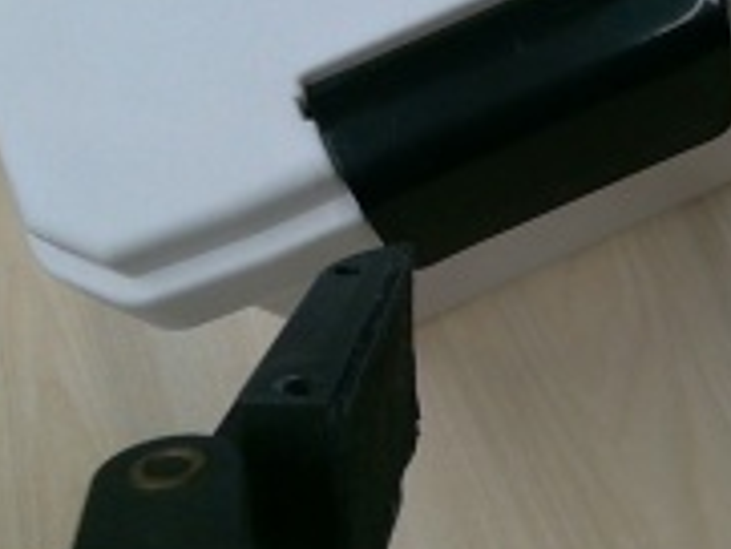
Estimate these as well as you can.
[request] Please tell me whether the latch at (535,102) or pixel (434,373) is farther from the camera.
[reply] pixel (434,373)
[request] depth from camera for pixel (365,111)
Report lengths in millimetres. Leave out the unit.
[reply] 140
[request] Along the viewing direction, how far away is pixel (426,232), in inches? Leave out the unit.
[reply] 6.0
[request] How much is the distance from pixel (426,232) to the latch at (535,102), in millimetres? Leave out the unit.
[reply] 30
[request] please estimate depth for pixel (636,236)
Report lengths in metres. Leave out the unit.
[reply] 0.270
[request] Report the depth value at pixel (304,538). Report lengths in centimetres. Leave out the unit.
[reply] 7.6
